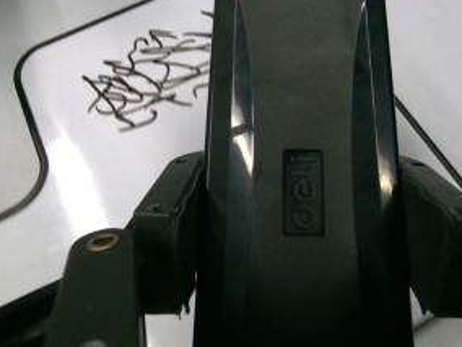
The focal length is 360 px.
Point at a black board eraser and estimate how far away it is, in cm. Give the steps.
Location: (296, 158)
Edge pixels: (205, 162), (396, 162)
Size in the image = 396 − 205 = 191 px
True size ≈ 4.2 cm
Distance from the camera = focal length × true size ÷ size in the image = 360 × 4.2 ÷ 191 = 7.9 cm
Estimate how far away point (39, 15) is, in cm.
20.2
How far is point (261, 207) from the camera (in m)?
0.075
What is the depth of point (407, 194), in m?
0.075
